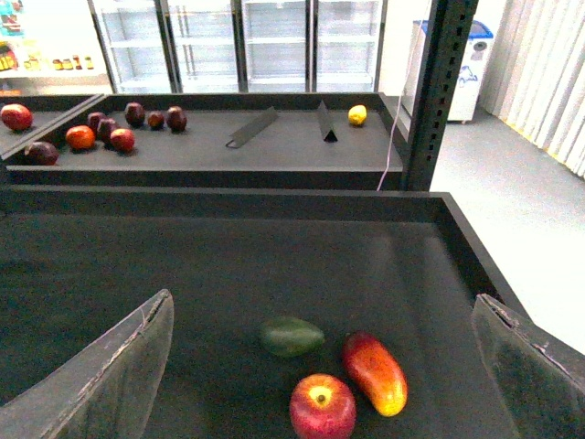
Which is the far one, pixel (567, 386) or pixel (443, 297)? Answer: pixel (443, 297)
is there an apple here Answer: yes
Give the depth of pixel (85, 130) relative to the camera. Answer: 48.5 in
